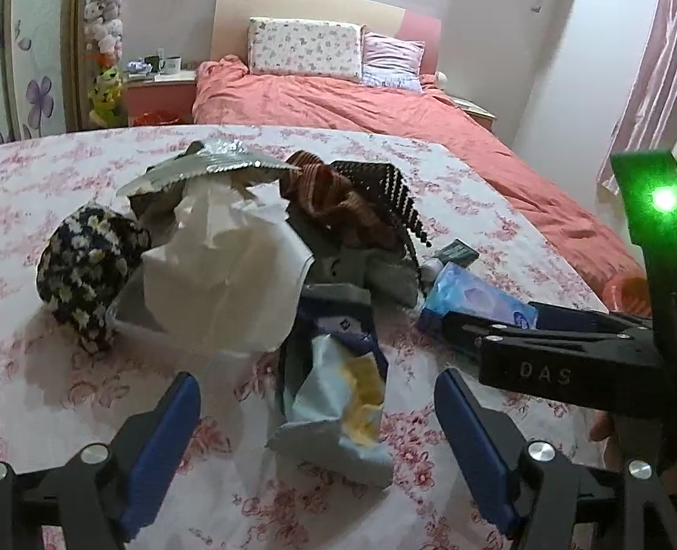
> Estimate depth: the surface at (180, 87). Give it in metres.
It's roughly 1.625 m from the lens.
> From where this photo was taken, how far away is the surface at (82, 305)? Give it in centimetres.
About 14.0 cm from the camera.
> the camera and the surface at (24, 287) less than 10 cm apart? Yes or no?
no
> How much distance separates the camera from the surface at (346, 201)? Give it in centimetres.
20.4 cm or so.
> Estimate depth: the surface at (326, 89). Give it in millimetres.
The camera is 1683 mm from the surface at (326, 89).
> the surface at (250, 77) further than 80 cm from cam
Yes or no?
yes
